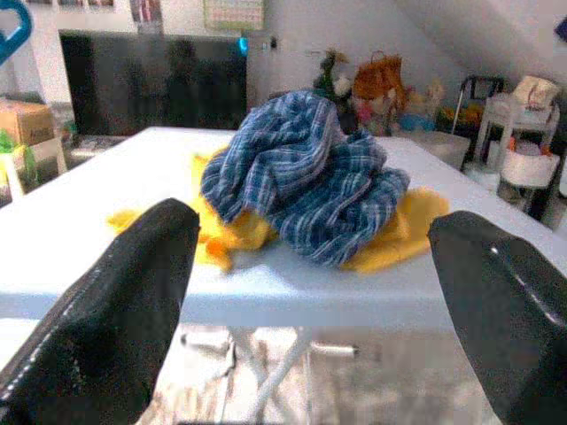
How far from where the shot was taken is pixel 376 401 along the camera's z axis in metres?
1.022

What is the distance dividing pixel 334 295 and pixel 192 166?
236mm

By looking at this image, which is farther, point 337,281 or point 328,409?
point 328,409

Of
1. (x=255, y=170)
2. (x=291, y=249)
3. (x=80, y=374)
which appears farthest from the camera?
(x=291, y=249)

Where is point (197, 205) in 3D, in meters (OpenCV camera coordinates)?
(-0.104, -0.005, 0.437)

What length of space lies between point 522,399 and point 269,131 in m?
0.309

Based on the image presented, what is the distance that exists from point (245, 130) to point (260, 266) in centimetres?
13.8

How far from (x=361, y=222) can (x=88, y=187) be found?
0.459m

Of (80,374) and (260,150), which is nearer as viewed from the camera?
(80,374)

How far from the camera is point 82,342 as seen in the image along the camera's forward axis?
0.185 ft

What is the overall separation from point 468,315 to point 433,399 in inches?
45.49

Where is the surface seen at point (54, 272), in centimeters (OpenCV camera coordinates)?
(-22.9, 6.2, 35.9)

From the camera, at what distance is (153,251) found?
7.3 centimetres

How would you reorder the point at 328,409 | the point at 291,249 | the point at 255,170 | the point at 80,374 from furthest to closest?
the point at 328,409 > the point at 291,249 > the point at 255,170 > the point at 80,374

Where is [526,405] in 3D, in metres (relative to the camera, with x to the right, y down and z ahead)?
(0.045, 0.036, 0.066)

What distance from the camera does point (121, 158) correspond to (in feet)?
2.455

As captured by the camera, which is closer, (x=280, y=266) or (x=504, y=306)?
(x=504, y=306)

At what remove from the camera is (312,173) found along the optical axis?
32.2cm

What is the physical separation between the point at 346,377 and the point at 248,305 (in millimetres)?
902

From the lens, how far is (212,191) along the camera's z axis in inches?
14.73

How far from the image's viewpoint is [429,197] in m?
0.416

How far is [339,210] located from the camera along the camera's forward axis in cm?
32.6

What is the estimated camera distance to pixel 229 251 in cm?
39.5
